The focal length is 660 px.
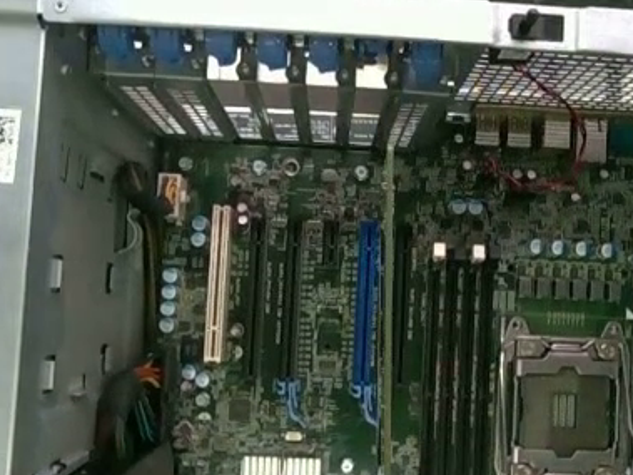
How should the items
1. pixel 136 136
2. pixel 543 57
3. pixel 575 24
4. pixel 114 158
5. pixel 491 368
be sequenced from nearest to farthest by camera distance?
pixel 575 24
pixel 543 57
pixel 114 158
pixel 136 136
pixel 491 368

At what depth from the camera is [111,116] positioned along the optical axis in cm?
30.5

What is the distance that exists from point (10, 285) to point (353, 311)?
0.190 metres

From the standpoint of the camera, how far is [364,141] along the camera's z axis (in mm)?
361

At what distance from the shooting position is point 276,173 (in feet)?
1.246

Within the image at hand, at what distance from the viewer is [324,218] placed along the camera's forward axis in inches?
14.80

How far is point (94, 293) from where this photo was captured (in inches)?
11.78

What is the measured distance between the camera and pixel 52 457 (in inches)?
10.07

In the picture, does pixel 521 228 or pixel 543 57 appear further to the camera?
pixel 521 228

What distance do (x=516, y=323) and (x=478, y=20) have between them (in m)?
0.193

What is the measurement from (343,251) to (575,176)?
14.1 centimetres

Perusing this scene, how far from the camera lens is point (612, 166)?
0.375m

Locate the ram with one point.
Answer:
(391, 355)

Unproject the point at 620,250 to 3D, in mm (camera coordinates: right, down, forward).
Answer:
(176, 7, 370)

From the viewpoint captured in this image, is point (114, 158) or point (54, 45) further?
point (114, 158)

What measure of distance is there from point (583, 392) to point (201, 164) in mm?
252

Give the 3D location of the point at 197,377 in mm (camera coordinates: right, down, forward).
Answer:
(-65, 77, 362)

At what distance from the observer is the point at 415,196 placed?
0.376 metres
